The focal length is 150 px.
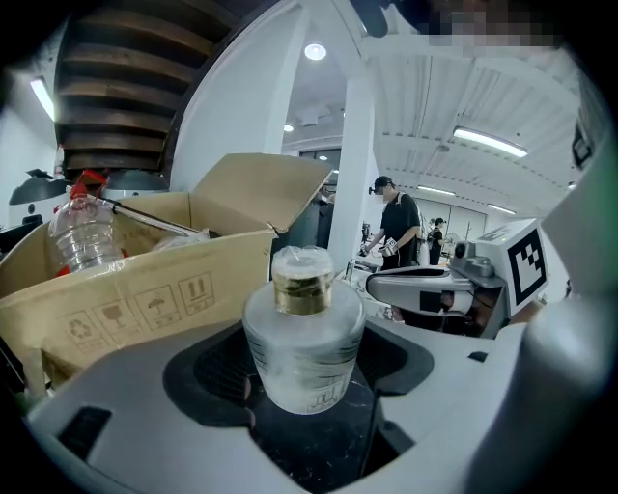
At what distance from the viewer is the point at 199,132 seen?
0.81 metres

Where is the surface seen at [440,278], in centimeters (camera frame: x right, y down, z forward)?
(12.8, 3.1, 11.0)

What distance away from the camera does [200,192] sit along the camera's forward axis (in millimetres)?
492

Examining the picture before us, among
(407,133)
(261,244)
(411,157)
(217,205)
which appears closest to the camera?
(261,244)

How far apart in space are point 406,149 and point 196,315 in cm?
394.4

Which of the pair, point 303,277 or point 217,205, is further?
point 217,205

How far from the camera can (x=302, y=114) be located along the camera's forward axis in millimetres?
4727

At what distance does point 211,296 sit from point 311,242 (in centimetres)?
93.2

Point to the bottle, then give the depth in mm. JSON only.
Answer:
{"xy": [303, 338], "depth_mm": 62}

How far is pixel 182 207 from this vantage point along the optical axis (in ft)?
1.69

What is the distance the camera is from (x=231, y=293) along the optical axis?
0.807ft

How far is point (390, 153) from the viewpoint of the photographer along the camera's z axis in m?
2.91

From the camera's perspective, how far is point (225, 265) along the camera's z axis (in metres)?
0.21

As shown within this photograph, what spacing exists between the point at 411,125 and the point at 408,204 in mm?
1820

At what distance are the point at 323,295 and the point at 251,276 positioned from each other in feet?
0.77

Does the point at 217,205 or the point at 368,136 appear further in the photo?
the point at 368,136

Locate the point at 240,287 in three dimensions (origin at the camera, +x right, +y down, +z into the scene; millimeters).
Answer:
(-129, 80, 262)

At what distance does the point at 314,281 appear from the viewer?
0.07 metres
